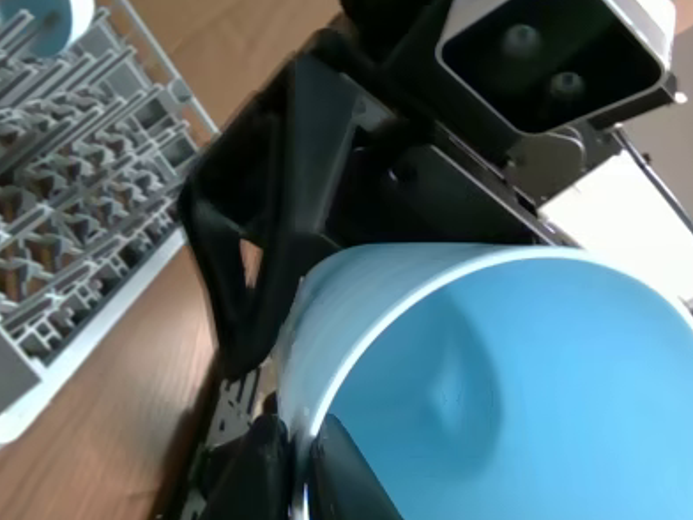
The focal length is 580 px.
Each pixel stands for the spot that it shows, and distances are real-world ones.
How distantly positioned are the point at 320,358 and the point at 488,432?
0.067m

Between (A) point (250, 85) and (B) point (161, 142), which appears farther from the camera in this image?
(A) point (250, 85)

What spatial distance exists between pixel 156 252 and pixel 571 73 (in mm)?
542

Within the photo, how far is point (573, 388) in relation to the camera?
129 mm

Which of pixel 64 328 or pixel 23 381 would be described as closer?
pixel 23 381

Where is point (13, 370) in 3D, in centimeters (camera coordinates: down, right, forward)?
(6.5, -19.7, 32.5)

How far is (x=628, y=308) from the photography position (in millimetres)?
110

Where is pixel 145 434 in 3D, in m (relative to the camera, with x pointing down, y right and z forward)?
(0.161, -0.186, 0.521)

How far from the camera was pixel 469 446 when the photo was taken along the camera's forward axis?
142mm

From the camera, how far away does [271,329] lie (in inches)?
5.01

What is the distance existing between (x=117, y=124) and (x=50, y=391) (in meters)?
0.394

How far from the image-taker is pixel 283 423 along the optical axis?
9.2cm

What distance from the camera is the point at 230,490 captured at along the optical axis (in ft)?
0.225

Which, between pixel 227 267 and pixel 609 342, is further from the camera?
pixel 227 267

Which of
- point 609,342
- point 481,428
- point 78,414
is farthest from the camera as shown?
point 78,414

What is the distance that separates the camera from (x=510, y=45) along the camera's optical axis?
0.151 metres

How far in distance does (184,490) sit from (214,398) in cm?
12.2

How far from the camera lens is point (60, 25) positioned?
545mm

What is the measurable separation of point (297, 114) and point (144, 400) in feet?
1.546

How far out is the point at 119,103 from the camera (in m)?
0.625

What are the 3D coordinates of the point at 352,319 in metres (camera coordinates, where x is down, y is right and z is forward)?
(0.010, 0.001, 0.094)

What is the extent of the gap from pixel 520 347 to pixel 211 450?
0.471 m

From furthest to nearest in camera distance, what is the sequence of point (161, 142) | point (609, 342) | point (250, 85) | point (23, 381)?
1. point (250, 85)
2. point (161, 142)
3. point (23, 381)
4. point (609, 342)
